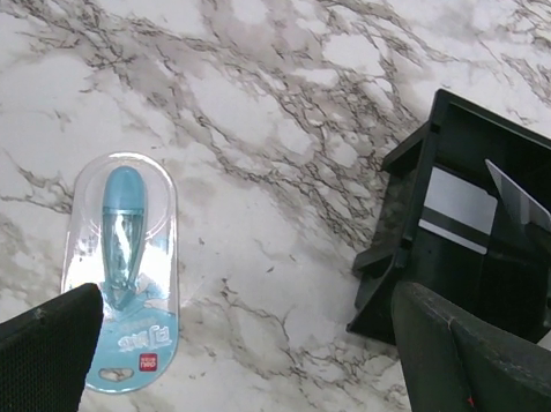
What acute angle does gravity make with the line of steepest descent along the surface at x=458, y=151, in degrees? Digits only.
4

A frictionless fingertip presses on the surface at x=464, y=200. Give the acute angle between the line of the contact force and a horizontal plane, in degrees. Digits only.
89

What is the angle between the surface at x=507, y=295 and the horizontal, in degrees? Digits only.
88

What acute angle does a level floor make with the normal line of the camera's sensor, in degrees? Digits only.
68

